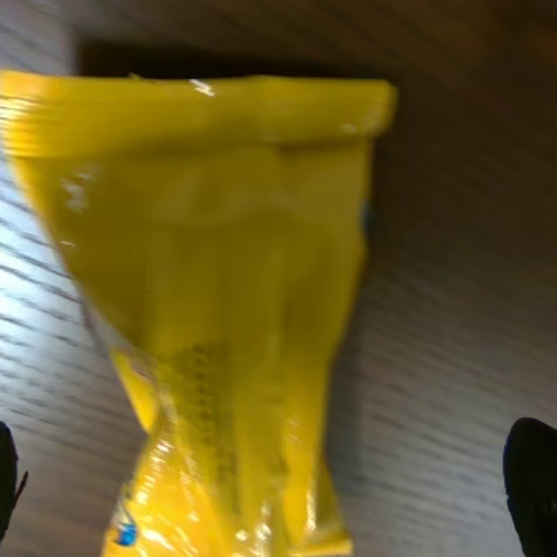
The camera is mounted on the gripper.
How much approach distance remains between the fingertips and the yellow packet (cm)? Roughly 1.2 cm ahead of the tips.
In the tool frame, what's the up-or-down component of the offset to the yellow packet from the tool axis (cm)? Go 5.1 cm up.
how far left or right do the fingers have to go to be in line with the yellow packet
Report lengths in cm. Probably 0.9 cm left.
